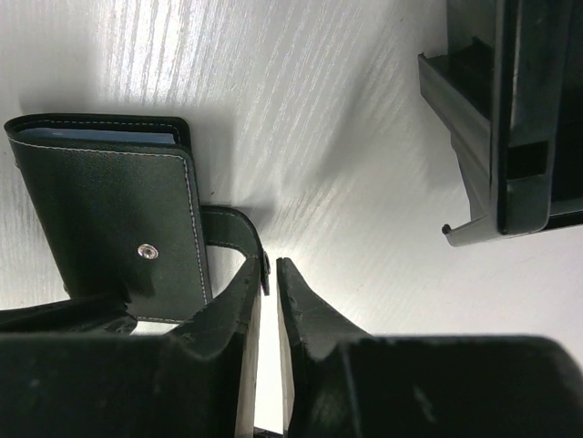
Compare the depth of the spot at 269,161 and the spot at 509,192. Which is farther?
the spot at 269,161
Compare the depth of the spot at 292,238 and the spot at 301,136. Which is farther?
the spot at 292,238
what depth is the spot at 409,172 at
164 millimetres
What is the depth value of the spot at 108,115?
157 millimetres
Is the camera more than 310 millimetres away from the spot at 294,71?
no
how far the spot at 294,71 from the spot at 292,238
75 millimetres
